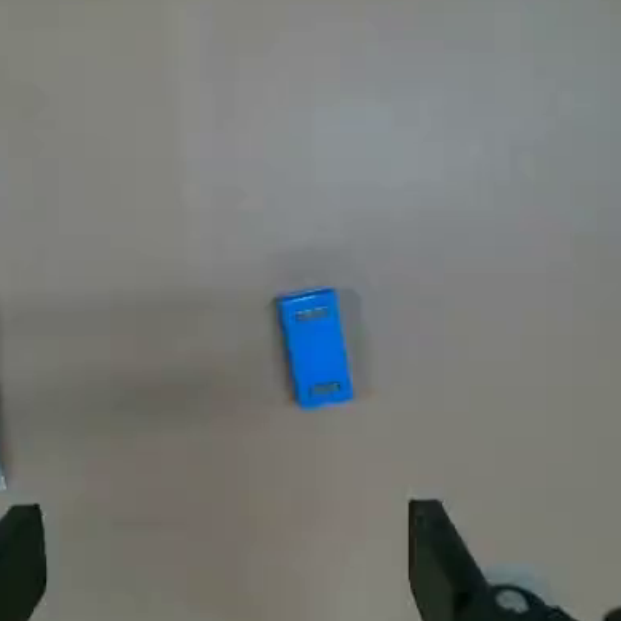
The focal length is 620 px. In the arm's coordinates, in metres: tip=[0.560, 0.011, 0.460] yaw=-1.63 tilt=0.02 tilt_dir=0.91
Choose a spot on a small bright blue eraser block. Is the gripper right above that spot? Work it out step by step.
Small bright blue eraser block: at (312, 321)
Spot straight below the gripper: (264, 295)
Error right in the image ≈ 0.044 m
Error up in the image ≈ -0.021 m
Image right, in the arm's axes = (cos(yaw), sin(yaw)) = (cos(-1.63), sin(-1.63)) = (-0.059, -0.998)
Image up, in the arm's axes = (-sin(yaw), cos(yaw)) = (0.998, -0.059)
Move = error right × image right + error up × image up = 0.044 × (-0.059, -0.998) + (-0.021) × (0.998, -0.059) = (-0.024, -0.043) m
New position = tip + move = (0.560, 0.011) + (-0.024, -0.043) = (0.536, -0.032) m
Distance to move = √((-0.024)² + (-0.043)²) = 0.049 m
Lined up (within 0.02 m)? 0.049 ≥ 0.02, so no
